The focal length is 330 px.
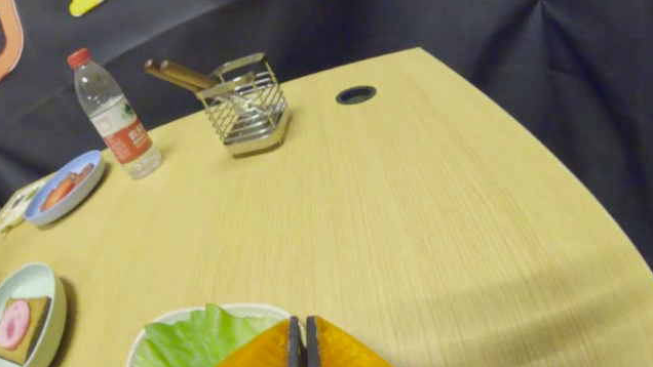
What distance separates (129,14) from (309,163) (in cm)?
62.8

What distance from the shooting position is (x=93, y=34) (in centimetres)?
55.7

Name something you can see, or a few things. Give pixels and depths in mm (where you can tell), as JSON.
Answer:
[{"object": "wooden table", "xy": [424, 233], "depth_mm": 209}, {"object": "wire basket", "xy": [247, 106]}, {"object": "bottle", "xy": [116, 114], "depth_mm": 374}, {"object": "plate", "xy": [27, 282]}, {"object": "white tray", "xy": [250, 309], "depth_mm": 191}]

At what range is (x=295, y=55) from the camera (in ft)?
2.14

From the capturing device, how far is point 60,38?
537 millimetres

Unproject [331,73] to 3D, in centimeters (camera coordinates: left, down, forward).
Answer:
(-1.0, -22.2, 55.2)

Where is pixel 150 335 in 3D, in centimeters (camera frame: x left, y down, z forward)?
(11.9, 12.2, 18.0)

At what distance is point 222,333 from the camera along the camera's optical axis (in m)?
0.18

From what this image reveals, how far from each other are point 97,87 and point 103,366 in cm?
38.0

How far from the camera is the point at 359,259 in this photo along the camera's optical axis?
0.681ft

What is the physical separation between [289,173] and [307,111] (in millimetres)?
158

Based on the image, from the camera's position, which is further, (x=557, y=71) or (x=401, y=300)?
(x=557, y=71)

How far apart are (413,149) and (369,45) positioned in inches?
18.31

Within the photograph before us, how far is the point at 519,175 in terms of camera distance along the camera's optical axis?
8.62 inches

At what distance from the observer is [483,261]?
0.17 m

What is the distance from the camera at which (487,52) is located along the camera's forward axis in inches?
25.21

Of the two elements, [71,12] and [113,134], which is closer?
[113,134]

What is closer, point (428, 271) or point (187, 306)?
point (428, 271)
